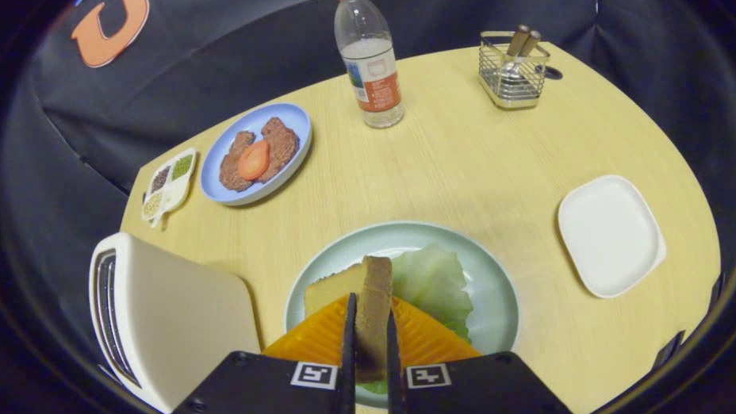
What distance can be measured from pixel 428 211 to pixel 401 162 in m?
0.09

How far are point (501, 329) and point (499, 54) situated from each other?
1.178 feet

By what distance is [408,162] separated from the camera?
0.31 metres

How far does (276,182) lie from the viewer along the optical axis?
0.31m

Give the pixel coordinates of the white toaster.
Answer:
[170,317]

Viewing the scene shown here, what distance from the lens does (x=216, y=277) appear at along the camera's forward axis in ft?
0.66

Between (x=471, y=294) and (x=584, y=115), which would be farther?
(x=584, y=115)

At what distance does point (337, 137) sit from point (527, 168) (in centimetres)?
27.0

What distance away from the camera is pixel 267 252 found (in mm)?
289

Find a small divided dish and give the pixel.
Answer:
(169,184)

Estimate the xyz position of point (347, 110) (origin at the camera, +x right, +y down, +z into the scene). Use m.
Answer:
(-0.035, -0.183, 0.397)

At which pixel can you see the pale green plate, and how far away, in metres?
(498, 285), 0.198 metres

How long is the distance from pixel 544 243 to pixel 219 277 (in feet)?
1.07

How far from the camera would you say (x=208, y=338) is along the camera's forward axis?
0.494 feet

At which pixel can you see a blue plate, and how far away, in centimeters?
(293, 127), 38.6 centimeters

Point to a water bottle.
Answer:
(369, 59)

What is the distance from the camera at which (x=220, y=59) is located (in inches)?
16.83

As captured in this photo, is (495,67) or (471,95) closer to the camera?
(495,67)

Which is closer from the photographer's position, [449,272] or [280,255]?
[449,272]

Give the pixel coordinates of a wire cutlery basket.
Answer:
(513,71)

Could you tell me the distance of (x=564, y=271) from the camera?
0.634 feet

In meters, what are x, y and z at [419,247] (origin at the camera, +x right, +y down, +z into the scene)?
(0.049, 0.045, 0.238)

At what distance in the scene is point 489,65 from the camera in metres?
0.29
